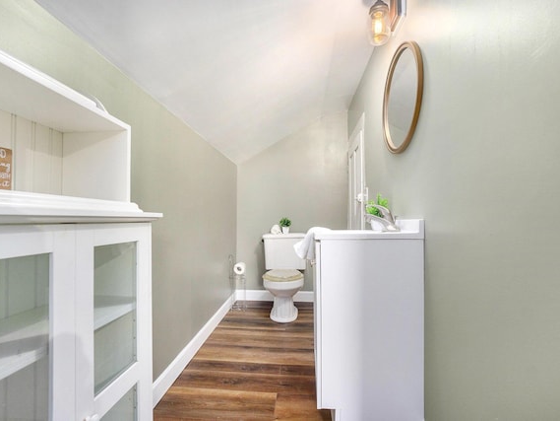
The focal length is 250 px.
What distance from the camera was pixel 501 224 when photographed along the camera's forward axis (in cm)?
67

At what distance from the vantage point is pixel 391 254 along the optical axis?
3.56 feet

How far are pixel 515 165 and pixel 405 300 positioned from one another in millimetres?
673

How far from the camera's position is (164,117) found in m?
1.46

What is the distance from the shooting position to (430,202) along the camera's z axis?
1.04 metres

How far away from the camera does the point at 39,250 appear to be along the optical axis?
53 centimetres

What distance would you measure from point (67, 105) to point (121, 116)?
450mm

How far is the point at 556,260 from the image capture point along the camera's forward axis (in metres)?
0.53

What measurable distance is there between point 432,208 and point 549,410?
2.14 ft

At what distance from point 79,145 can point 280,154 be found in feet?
7.42

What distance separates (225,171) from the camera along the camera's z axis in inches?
101

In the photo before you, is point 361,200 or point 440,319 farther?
point 361,200

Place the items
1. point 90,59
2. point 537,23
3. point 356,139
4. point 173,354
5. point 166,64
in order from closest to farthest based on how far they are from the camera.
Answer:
point 537,23 < point 90,59 < point 166,64 < point 173,354 < point 356,139

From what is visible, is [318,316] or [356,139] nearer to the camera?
[318,316]

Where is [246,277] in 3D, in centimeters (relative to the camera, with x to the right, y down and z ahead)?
(-40, 80, 298)

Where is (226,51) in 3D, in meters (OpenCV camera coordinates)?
(-0.27, -0.80, 1.25)

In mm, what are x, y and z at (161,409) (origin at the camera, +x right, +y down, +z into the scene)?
(-628, 1055, 1316)

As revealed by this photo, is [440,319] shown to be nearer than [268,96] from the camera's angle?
Yes

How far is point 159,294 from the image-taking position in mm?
1387

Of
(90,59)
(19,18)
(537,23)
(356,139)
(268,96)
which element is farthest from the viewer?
(356,139)

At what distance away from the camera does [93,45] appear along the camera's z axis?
98 cm

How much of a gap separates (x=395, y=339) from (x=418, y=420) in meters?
0.35

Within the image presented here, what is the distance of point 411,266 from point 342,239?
0.32 metres
